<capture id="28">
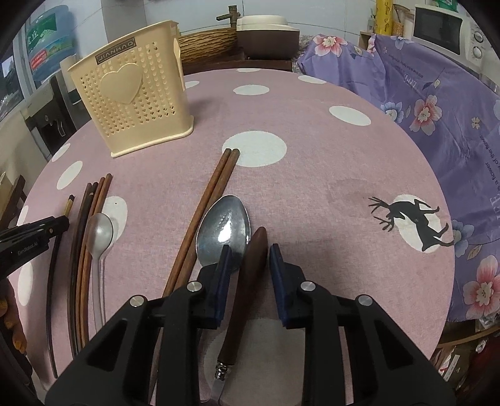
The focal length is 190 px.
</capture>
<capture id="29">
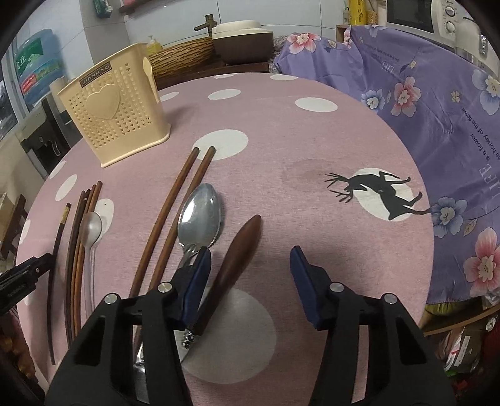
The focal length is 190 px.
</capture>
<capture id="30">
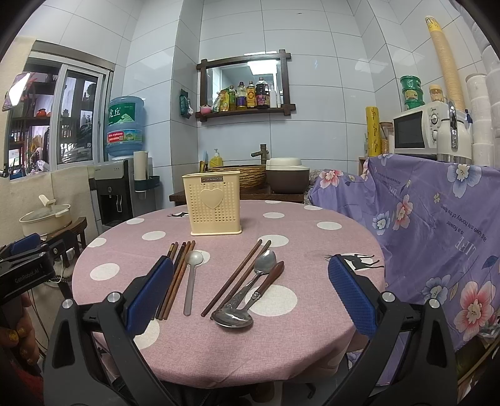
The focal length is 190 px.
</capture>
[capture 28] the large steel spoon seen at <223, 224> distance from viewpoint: 13 cm
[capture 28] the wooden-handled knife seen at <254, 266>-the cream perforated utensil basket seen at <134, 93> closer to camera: the wooden-handled knife
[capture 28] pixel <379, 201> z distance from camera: 15 cm
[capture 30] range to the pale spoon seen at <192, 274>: 30 cm
